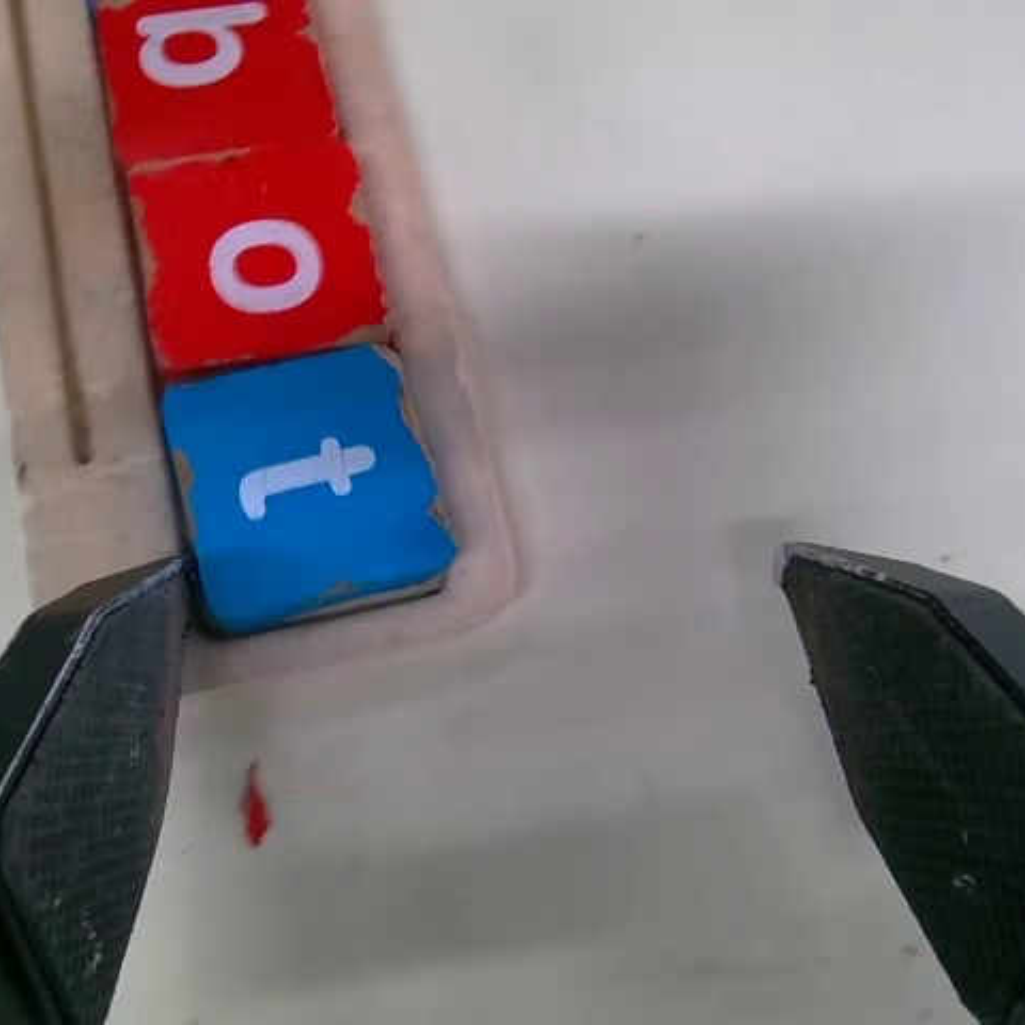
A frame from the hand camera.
The blue block at <308, 490> measures 1.2 in across.
From the lens, the blue block at <308, 490> is about 4.1 in away.
